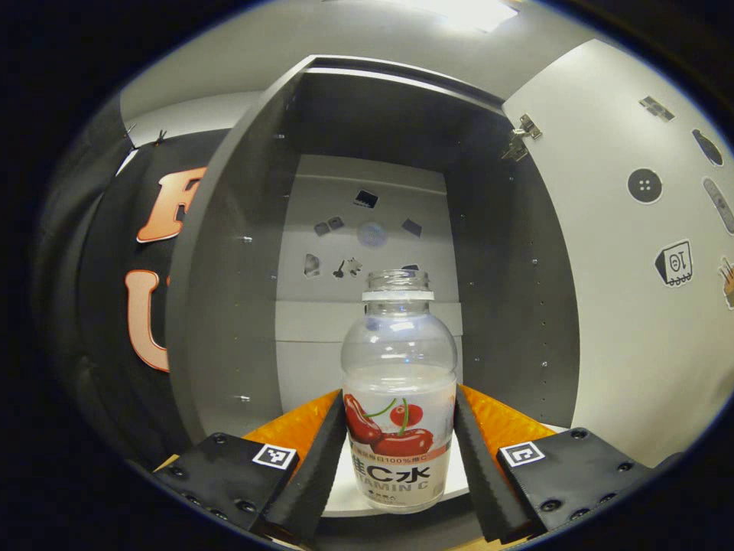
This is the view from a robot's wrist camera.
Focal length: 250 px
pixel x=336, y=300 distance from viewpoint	415 millimetres.
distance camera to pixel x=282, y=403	350 millimetres.
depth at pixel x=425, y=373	103 millimetres.
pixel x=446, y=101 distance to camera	285 millimetres.
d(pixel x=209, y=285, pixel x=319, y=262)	292 millimetres.
